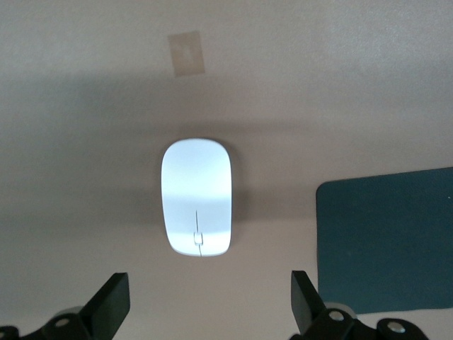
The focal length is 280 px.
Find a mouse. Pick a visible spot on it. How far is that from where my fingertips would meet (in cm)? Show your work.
Where the fingertips would meet: pixel (211, 276), depth ≈ 16.4 cm
Mouse: pixel (195, 175), depth ≈ 22.7 cm
Ahead = object depth - fingertip depth = 22.7 - 16.4 = 6.3 cm
Right of the fingertips ≈ -1.7 cm
Down from the fingertips ≈ -6.0 cm
Distance = √(ahead² + right² + down²) = √(6.3² + (-1.7)² + (-6.0)²) = 8.9 cm
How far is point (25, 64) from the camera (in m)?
0.211
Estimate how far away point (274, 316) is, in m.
0.298
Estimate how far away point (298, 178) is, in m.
0.241
